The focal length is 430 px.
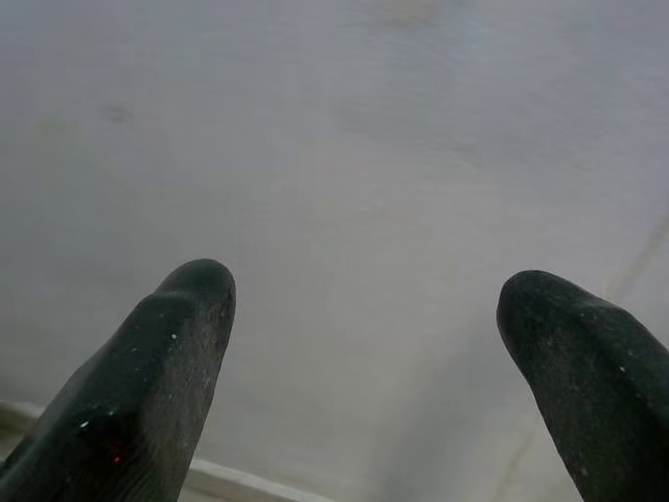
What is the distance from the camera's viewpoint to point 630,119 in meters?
0.29

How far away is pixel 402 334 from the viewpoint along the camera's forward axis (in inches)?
17.30

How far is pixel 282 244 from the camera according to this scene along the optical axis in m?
0.41

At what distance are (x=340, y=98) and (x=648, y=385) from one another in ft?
0.97

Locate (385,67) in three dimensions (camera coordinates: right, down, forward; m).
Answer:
(0.031, -0.128, 0.301)

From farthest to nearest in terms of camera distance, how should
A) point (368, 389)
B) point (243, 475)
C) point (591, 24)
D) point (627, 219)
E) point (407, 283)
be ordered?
point (243, 475) → point (368, 389) → point (407, 283) → point (627, 219) → point (591, 24)

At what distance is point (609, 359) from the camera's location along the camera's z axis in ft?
0.22

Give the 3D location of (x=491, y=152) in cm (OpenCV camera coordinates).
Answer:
(11.1, -7.2, 31.8)

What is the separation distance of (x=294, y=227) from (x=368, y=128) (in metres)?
0.12

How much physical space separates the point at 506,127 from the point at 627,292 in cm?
18.0

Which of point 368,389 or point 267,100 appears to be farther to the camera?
point 368,389

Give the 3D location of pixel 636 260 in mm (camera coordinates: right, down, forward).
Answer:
(234, 9, 341)

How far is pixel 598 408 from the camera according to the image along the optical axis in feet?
0.22

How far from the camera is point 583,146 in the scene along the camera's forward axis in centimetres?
30.1

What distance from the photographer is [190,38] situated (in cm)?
32.2

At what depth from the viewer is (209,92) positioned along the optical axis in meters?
0.34

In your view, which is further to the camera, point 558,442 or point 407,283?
point 407,283

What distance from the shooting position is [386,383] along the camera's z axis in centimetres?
48.9

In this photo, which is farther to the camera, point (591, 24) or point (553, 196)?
point (553, 196)

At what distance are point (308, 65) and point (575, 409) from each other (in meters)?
0.30

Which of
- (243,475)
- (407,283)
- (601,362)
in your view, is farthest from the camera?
(243,475)

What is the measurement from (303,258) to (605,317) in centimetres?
35.2

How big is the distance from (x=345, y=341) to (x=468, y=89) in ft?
0.93
